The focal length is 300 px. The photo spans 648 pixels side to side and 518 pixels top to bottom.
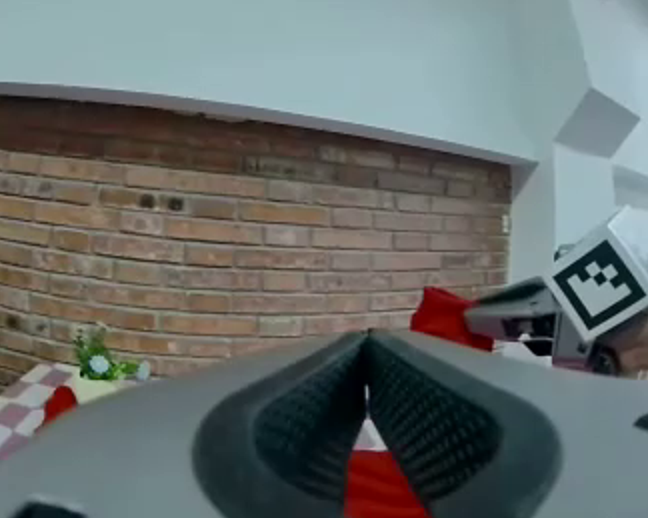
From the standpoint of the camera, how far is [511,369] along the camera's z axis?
0.252ft

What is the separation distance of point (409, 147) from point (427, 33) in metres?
0.345

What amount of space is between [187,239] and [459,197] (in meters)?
0.805

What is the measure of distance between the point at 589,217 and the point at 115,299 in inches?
57.06

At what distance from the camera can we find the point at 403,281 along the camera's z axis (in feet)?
2.893

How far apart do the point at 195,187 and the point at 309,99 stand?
0.355 meters

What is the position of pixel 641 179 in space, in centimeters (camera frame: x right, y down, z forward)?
(160.4, -31.3, 101.6)

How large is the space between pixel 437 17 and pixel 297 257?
0.812 m

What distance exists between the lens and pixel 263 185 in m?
0.755

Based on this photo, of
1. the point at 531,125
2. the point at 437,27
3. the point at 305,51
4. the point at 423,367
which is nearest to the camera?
the point at 423,367

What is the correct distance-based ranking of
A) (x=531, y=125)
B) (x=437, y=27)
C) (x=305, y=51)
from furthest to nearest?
(x=531, y=125) → (x=437, y=27) → (x=305, y=51)

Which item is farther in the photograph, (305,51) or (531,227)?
(531,227)

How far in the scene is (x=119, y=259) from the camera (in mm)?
696

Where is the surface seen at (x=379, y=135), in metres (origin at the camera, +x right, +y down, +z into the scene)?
(0.137, -0.311, 0.707)

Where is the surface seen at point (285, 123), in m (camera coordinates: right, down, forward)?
(-0.100, -0.321, 0.673)

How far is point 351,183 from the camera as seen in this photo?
0.807 metres

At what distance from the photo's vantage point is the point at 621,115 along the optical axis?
65.4cm

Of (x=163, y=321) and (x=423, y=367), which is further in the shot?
(x=163, y=321)

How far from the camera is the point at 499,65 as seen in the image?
73.0cm

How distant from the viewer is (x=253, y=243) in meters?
0.768

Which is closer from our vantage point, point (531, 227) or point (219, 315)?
point (219, 315)

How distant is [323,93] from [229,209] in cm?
36.7

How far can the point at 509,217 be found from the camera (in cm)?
96.0
